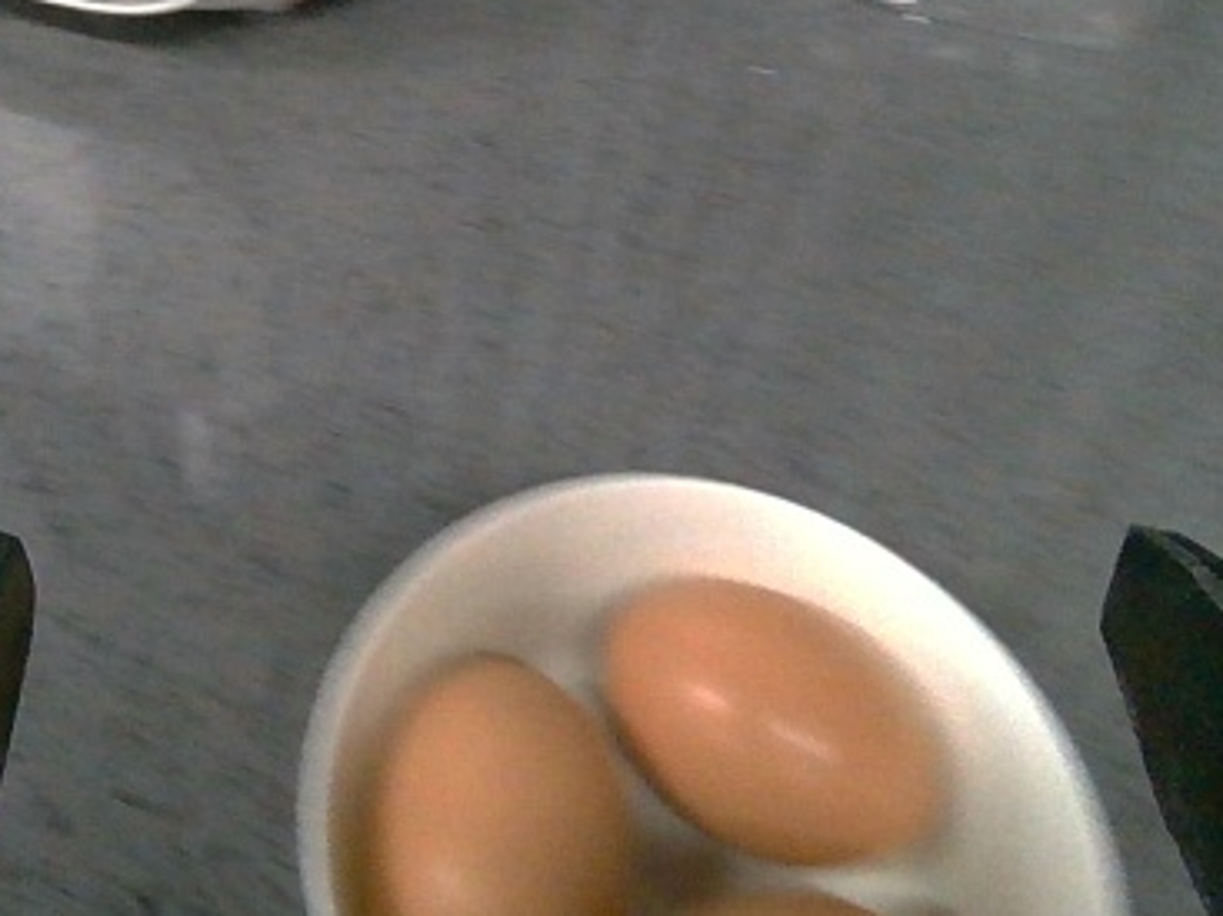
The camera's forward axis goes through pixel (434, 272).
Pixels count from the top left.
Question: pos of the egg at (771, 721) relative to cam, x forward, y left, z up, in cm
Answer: (21.2, -5.4, -7.2)

